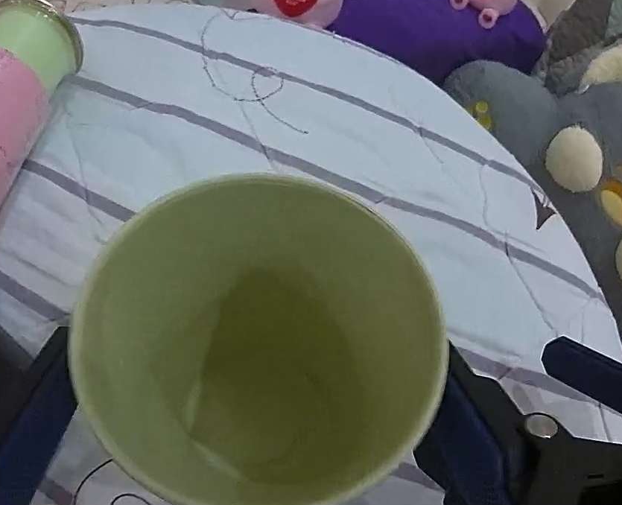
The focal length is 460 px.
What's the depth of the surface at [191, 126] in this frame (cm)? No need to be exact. 24
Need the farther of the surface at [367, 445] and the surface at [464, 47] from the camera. surface at [464, 47]
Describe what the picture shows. A green cup seen from above sits between the dark jaws of a gripper, over a striped white cloth with plush toys and a pink and green container near the edges.
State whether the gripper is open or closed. The gripper is open, with its jaws apart on either side of the cup.
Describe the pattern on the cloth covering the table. Grey stripes on white
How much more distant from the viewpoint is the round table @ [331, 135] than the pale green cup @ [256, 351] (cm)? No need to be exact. 9
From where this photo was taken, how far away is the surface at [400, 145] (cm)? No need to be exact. 26
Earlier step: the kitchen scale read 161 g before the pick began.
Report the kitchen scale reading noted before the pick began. The kitchen scale read 161 g.
